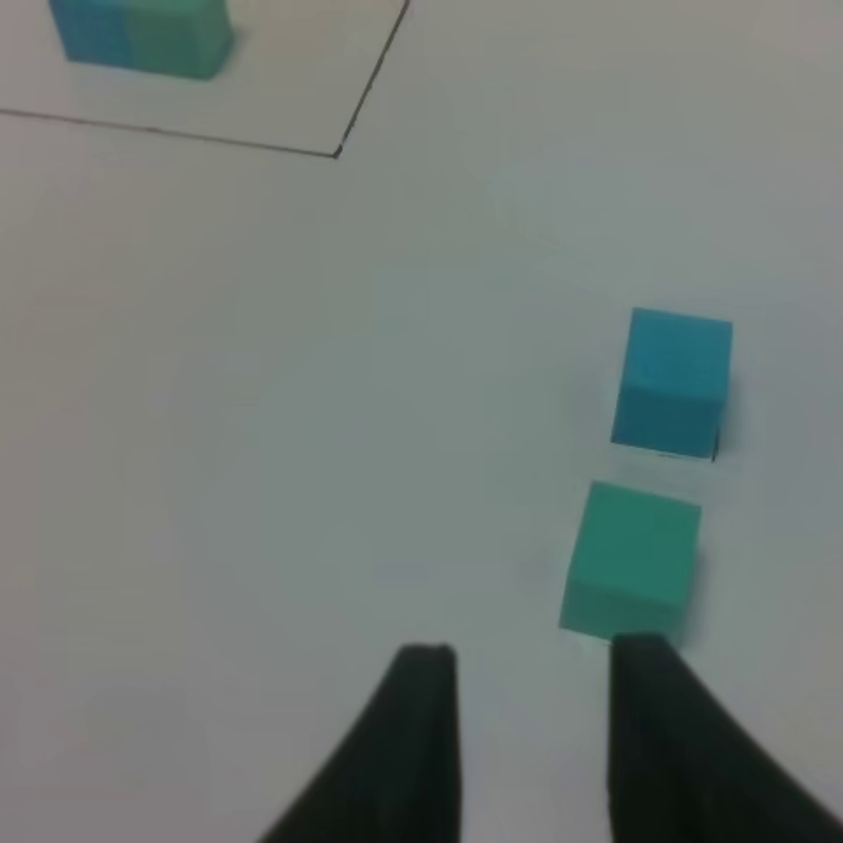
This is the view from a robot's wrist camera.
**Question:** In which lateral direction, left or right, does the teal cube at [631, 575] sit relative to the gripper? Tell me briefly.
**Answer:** Right, no doubt.

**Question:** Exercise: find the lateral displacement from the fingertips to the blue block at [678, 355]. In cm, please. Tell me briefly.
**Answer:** For the blue block at [678, 355]: 7.6 cm right.

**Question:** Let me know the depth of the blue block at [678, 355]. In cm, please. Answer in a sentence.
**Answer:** The depth is 39.7 cm.

